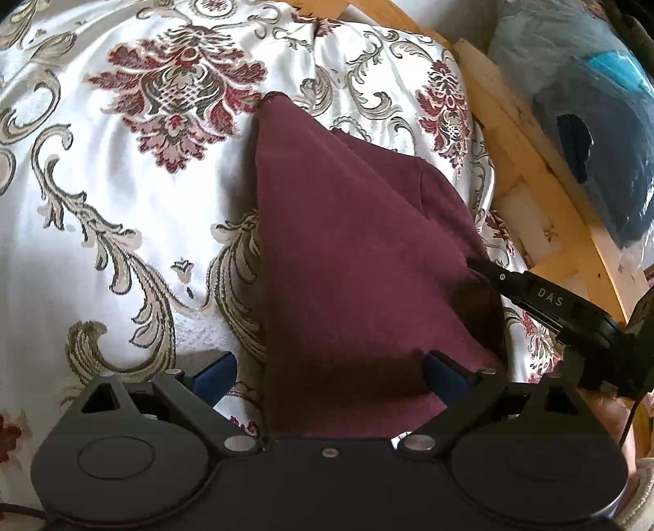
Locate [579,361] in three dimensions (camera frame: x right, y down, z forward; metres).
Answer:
(0.188, 0.060, 0.169)

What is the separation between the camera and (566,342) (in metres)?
0.180

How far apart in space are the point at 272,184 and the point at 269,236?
36 millimetres

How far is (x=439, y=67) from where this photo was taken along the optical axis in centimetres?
37.3

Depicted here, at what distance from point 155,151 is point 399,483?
0.228m

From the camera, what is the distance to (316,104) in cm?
28.0

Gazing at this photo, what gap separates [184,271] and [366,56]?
0.380m

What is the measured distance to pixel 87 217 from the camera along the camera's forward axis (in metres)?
0.130

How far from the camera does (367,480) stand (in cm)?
5.0

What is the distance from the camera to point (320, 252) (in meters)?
0.167

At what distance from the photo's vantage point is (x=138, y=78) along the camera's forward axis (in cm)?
16.7

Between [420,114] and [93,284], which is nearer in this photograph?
[93,284]

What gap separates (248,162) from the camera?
0.715 feet

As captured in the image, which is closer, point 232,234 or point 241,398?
point 241,398

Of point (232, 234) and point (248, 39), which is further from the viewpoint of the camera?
point (248, 39)

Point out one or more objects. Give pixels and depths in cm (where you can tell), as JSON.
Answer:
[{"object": "floral satin bedspread", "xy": [122, 196], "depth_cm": 15.2}, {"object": "dark maroon cloth", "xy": [351, 253]}]

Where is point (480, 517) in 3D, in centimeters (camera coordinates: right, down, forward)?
(2.5, 3.9, 3.5)

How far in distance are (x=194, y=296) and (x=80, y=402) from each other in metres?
0.098
